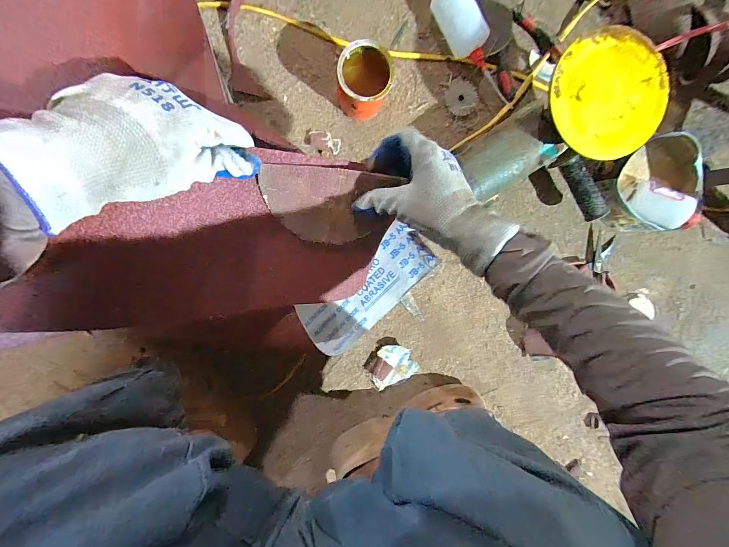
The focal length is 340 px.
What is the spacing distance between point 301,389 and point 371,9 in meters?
0.589

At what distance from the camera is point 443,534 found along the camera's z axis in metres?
0.224

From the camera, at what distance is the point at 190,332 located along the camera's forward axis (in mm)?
472

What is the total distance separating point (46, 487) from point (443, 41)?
63.1 cm

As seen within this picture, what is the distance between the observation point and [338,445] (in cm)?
55.1

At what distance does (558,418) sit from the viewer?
612mm

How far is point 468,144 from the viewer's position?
48.0 centimetres

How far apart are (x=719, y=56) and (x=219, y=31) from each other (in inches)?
30.03

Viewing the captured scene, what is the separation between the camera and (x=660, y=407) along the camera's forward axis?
0.219 m

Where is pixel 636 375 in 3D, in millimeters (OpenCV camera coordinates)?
(185, 70, 229)

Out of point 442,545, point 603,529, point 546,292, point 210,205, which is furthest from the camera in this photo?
point 210,205

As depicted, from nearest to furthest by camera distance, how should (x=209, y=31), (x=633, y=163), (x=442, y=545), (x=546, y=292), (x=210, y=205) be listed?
1. (x=442, y=545)
2. (x=546, y=292)
3. (x=210, y=205)
4. (x=209, y=31)
5. (x=633, y=163)

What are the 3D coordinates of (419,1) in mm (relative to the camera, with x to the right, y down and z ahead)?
(84, -412, 510)

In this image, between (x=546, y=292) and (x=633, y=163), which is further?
(x=633, y=163)

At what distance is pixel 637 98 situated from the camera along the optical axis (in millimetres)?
415

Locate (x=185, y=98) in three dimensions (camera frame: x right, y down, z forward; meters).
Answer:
(-0.124, -0.121, 0.234)

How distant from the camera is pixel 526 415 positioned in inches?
23.59

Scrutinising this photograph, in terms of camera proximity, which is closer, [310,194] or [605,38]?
[310,194]

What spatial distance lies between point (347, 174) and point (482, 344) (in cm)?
39.1

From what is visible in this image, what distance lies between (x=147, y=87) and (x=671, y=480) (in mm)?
407

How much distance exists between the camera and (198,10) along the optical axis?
1.511 feet

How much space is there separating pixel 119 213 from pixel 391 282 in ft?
0.988

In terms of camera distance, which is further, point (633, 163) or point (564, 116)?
point (633, 163)
